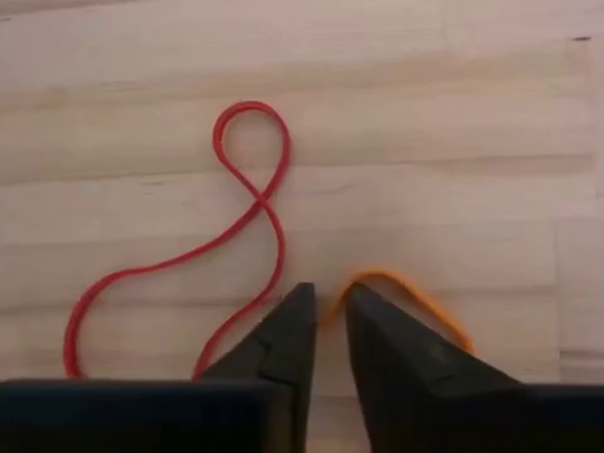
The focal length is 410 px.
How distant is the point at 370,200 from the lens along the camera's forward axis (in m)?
0.110

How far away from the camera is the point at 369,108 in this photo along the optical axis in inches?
4.31

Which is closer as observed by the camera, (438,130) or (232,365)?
(232,365)

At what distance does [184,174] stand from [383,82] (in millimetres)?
60

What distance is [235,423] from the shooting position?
3.6 cm

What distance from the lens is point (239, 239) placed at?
11.4cm

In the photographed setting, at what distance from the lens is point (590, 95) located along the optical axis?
0.338 ft

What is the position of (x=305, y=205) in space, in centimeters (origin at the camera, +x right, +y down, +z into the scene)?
(0.1, -0.6, 11.2)

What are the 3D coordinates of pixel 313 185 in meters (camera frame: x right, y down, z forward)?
(0.003, -0.011, 0.111)

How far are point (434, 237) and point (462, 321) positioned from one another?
0.077 feet

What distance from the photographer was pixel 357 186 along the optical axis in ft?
0.361

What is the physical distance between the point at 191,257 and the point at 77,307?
0.039 meters

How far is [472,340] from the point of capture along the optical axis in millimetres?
107

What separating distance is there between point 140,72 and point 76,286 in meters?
0.066

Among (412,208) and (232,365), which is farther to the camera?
(412,208)

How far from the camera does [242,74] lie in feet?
0.372
